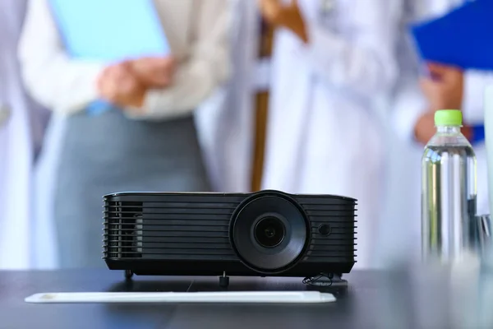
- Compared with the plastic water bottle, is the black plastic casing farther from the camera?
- no
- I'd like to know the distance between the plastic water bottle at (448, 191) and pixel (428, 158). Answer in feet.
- 0.2 ft
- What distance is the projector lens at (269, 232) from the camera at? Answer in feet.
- 4.5 ft
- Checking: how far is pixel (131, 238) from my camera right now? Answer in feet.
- 4.5 ft
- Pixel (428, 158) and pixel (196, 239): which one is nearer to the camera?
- pixel (196, 239)
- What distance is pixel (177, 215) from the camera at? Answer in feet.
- 4.4 ft
